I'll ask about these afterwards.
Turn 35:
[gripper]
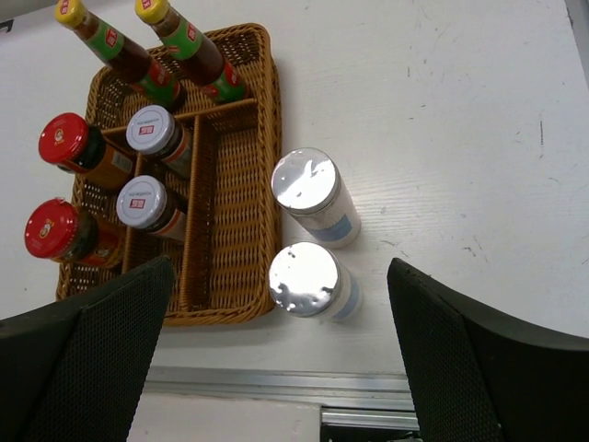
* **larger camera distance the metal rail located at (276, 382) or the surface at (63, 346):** metal rail located at (276, 382)
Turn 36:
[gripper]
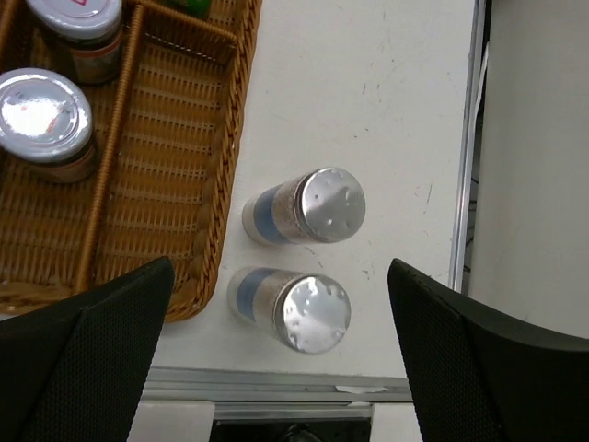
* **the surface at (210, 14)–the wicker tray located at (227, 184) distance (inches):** 7.8
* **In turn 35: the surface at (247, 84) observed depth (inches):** 20.7
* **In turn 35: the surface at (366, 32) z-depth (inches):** 19.8
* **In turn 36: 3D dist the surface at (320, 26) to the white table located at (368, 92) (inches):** 4.0
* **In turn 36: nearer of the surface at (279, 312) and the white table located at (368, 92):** surface at (279, 312)
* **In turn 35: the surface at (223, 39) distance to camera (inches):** 19.9
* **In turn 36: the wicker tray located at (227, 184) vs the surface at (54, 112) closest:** surface at (54, 112)
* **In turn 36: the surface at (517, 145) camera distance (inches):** 22.5
